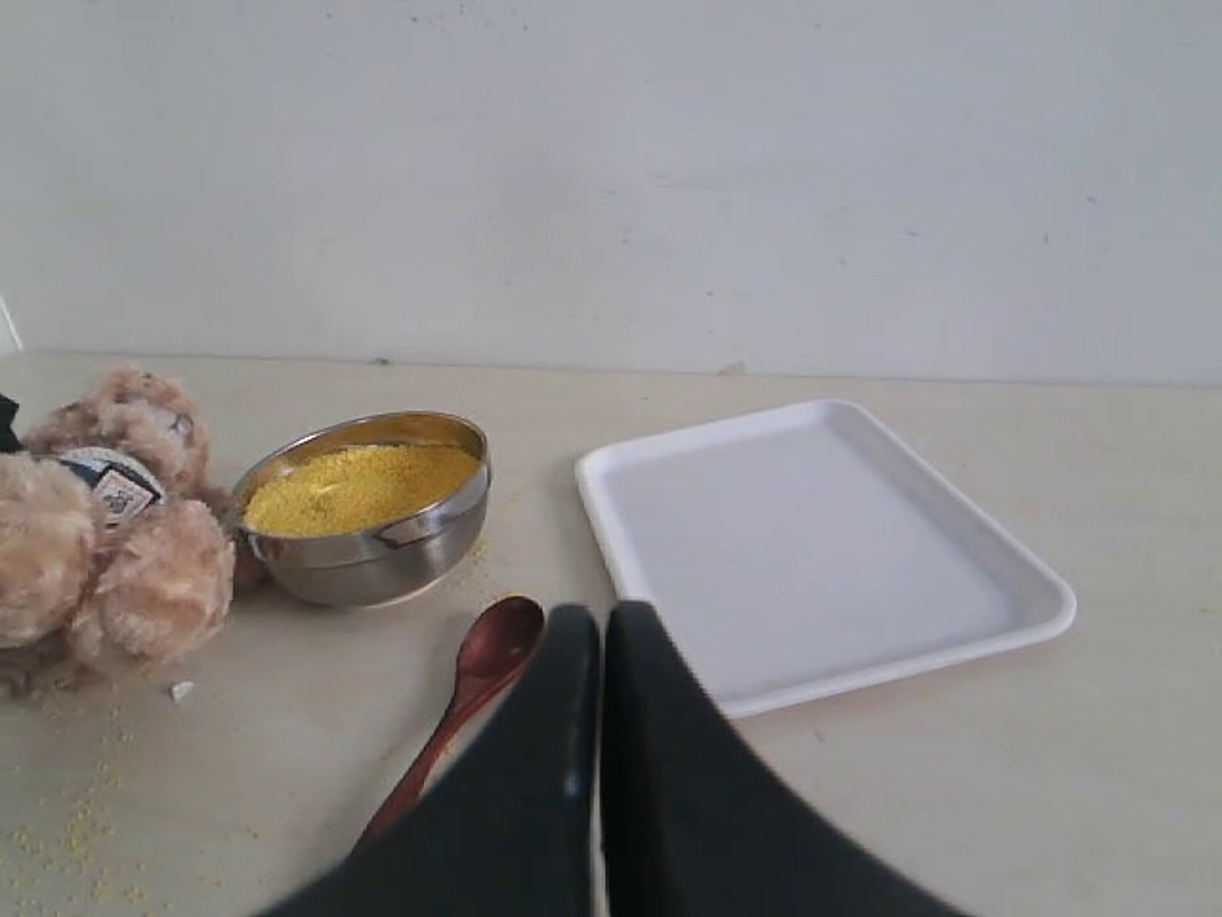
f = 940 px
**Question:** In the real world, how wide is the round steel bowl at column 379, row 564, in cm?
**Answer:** approximately 12.4 cm

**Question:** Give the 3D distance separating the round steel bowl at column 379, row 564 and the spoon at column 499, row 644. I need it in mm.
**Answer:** approximately 71 mm

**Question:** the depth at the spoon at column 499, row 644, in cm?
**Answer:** approximately 45.9 cm

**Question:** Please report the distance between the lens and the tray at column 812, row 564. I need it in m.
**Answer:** approximately 0.492 m

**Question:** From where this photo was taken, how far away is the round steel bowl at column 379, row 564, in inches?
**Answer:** approximately 18.2 in

